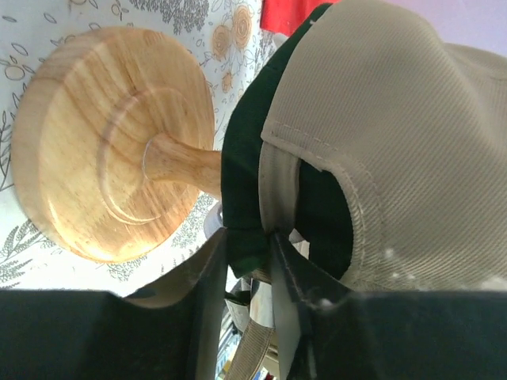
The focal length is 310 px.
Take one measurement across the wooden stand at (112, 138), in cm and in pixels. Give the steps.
True span ≈ 14.4 cm
Edge pixels: (95, 30), (131, 259)
Span in pixels = √((131 − 95)² + (259 − 30)²) = 232 px
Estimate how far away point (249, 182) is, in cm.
13.3
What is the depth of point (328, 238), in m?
0.128
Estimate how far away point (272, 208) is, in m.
0.132
